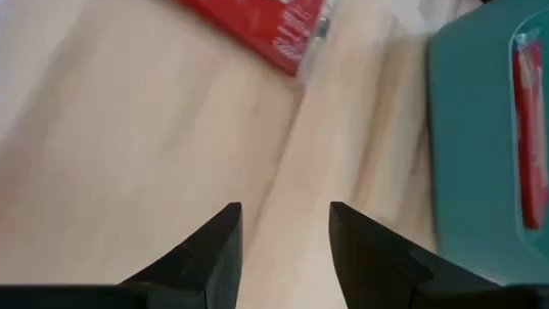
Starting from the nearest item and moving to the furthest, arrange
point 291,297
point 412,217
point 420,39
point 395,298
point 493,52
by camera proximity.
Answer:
point 395,298 → point 291,297 → point 493,52 → point 412,217 → point 420,39

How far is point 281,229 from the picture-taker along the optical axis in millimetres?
219

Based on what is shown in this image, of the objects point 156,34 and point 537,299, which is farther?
point 156,34

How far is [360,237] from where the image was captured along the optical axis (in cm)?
8.1

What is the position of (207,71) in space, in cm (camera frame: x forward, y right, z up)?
(19.3, -4.0, 4.9)

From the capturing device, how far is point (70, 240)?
147 mm

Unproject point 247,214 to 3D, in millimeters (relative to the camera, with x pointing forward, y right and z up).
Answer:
(204, -17, -37)

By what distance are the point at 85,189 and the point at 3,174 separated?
3.2cm

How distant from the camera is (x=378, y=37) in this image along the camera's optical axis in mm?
290

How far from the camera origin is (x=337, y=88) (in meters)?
0.26

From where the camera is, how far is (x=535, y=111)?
0.989 feet

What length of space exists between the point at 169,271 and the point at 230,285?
23 mm

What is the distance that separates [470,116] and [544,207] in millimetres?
125

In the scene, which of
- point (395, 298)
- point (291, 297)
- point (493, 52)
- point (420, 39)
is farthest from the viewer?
point (420, 39)

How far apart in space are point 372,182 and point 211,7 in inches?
7.14

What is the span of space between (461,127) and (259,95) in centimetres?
19.1

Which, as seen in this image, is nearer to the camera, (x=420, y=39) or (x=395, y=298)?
(x=395, y=298)

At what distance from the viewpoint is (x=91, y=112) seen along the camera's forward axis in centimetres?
15.5

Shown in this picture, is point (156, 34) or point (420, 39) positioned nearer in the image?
point (156, 34)

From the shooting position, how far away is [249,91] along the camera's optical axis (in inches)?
8.25

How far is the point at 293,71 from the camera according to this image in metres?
0.22

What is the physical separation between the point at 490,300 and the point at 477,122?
0.919ft

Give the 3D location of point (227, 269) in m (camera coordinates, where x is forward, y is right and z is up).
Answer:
(0.075, -0.011, -0.027)
